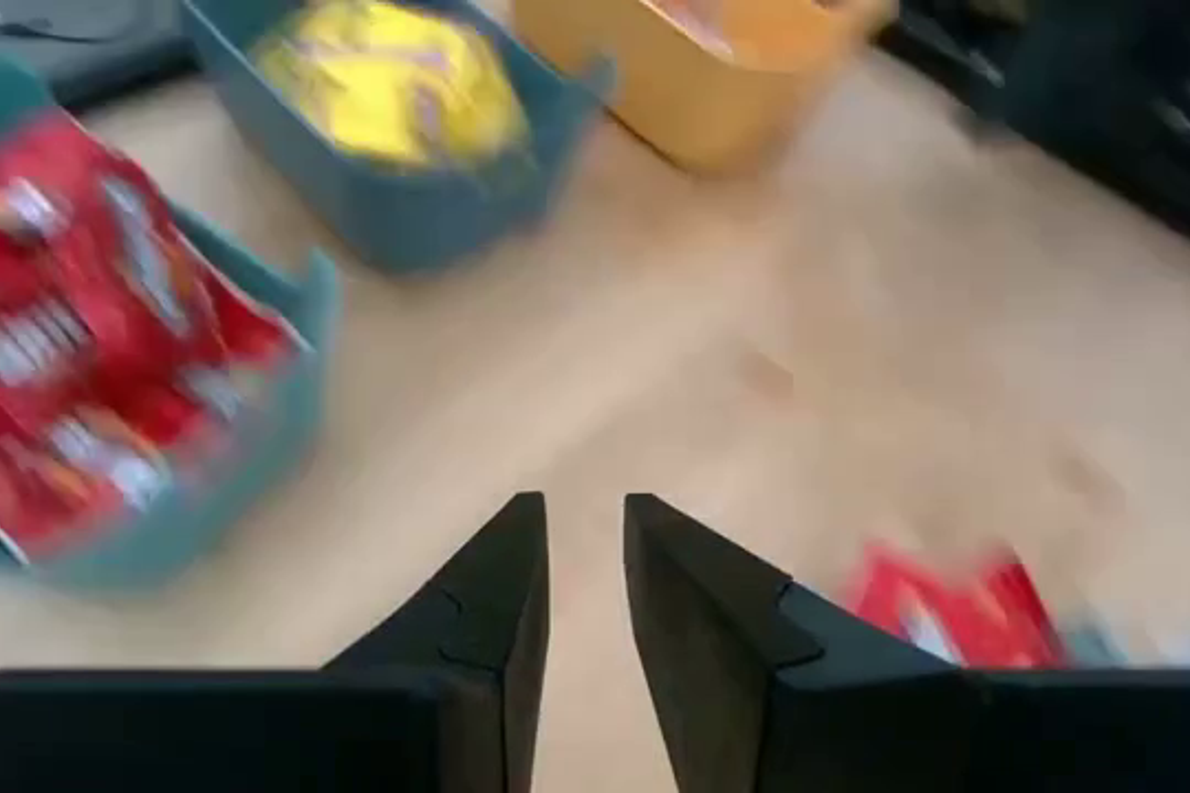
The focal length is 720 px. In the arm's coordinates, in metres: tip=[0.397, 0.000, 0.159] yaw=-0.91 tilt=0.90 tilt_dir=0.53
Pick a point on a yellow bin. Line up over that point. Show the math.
Yellow bin: pixel (715, 106)
Spot straight below the gripper: (471, 704)
Offset right in the image ≈ 0.110 m
Offset up in the image ≈ 0.278 m
Image right, in the arm's axes = (cos(yaw), sin(yaw)) = (cos(-0.91), sin(-0.91)) = (0.614, -0.790)
Image up, in the arm's axes = (-sin(yaw), cos(yaw)) = (0.790, 0.614)
Move = offset right × image right + offset up × image up = 0.110 × (0.614, -0.790) + 0.278 × (0.790, 0.614) = (0.287, 0.084) m
Target = tip + move = (0.397, 0.000) + (0.287, 0.084) = (0.684, 0.084) m
Length of the move = √(0.287² + 0.084²) = 0.299 m
Lined up to begin with (within 0.02 m)? 0.299 ≥ 0.02, so no
